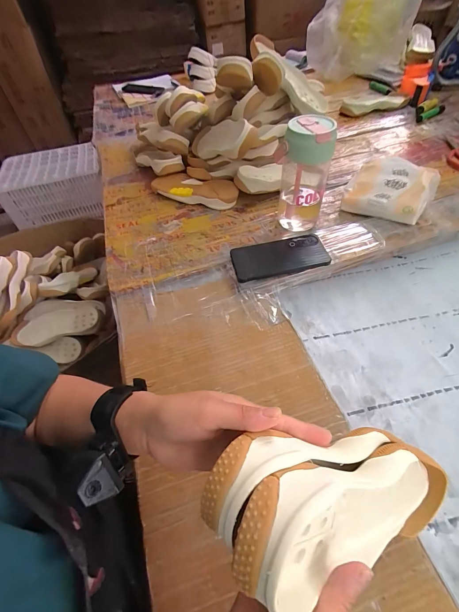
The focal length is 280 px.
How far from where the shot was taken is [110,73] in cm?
185.7

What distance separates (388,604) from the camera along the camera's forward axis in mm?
251

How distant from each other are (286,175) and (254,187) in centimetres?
7.9

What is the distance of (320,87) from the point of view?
0.712 metres

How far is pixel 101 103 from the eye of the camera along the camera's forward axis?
3.629ft

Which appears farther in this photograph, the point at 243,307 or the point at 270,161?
the point at 270,161

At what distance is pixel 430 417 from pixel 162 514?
36.1 centimetres

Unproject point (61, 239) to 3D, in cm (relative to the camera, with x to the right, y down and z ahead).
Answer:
(-65.2, -25.8, 109.0)

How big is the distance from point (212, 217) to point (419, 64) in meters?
1.066

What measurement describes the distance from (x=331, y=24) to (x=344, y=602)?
1.585m

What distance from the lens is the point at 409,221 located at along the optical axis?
0.534 m

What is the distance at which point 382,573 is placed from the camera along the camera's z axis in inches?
10.36

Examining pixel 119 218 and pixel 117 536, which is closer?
pixel 117 536

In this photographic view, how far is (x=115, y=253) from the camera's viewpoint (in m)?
0.559

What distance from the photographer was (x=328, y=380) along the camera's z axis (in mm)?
418

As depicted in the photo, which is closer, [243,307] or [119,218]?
[243,307]

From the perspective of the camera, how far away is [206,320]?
461mm

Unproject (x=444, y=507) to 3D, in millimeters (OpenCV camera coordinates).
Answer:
(242, 226, 316)

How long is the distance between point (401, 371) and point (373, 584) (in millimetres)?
259

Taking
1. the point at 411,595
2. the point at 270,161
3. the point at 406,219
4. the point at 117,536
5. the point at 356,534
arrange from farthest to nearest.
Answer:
the point at 270,161 > the point at 406,219 > the point at 117,536 > the point at 411,595 > the point at 356,534

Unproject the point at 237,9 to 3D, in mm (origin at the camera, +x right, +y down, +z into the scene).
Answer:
(46, -1781, 1691)

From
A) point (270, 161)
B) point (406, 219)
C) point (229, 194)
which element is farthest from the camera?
point (270, 161)

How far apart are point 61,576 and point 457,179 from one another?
92.0 cm
